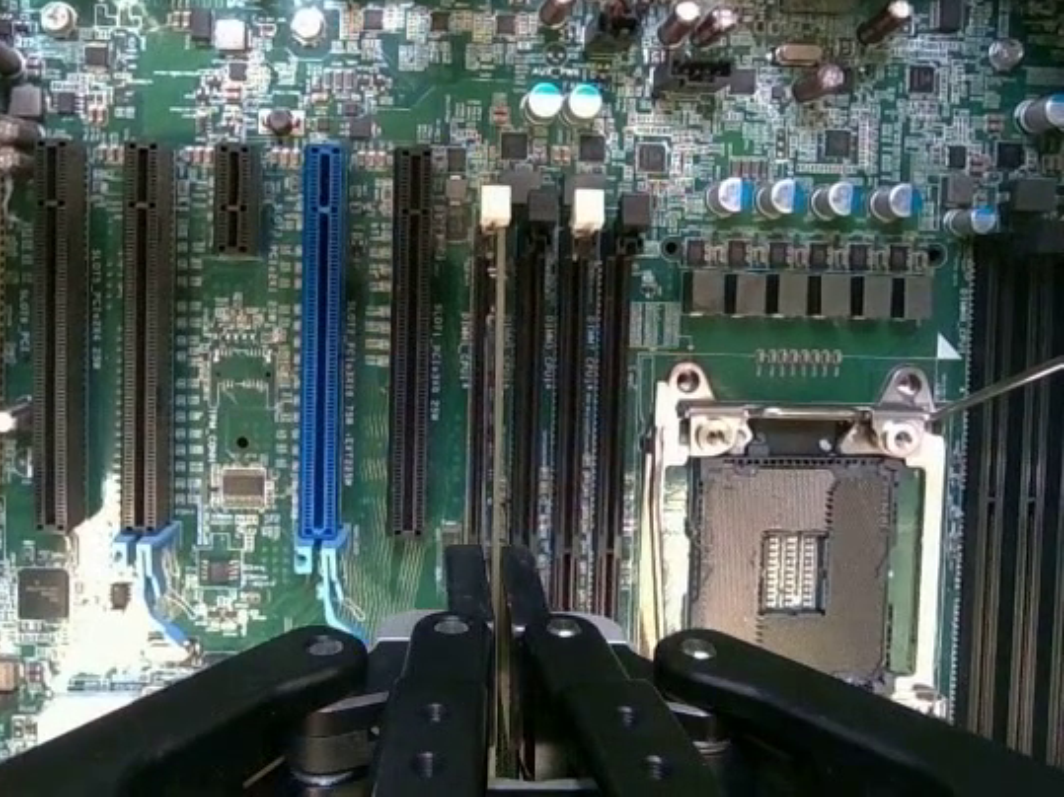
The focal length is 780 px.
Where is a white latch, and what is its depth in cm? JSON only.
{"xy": [494, 208], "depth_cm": 16.9}
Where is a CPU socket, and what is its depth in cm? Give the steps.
Pixel: (786, 539)
Opposite edges: (640, 534), (940, 539)
Span in the image = √((940 − 640)² + (539 − 534)²) = 300 px
Physical span ≈ 7.6 cm
Distance from the camera = focal length × physical span / span in the image = 780 × 7.6 / 300 = 19.8 cm
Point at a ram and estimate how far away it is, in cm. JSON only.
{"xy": [494, 442], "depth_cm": 18.4}
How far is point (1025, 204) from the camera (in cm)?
18.6
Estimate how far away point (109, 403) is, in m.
0.184
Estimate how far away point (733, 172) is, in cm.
18.8
